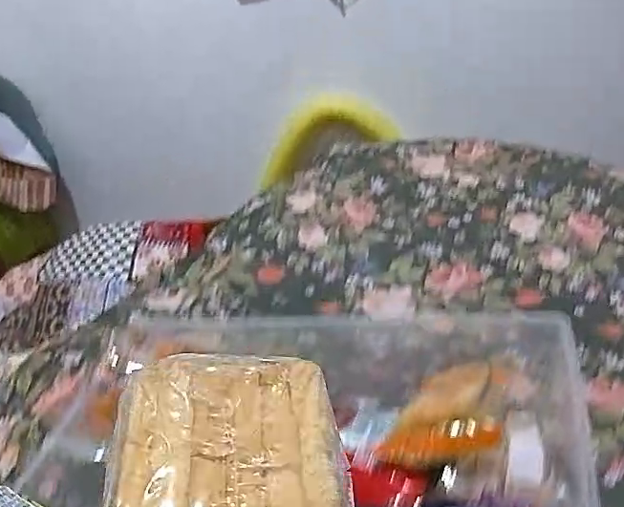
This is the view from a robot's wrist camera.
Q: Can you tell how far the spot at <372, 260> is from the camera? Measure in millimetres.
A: Estimated at 617 millimetres.
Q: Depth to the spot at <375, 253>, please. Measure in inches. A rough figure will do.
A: Somewhere near 25 inches.
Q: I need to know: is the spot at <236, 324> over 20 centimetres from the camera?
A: yes
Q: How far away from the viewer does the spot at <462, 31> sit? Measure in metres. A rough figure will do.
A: That's 1.42 metres.
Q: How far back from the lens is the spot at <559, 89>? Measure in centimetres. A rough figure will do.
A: The depth is 143 centimetres.
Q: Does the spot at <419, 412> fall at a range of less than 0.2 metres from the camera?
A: no
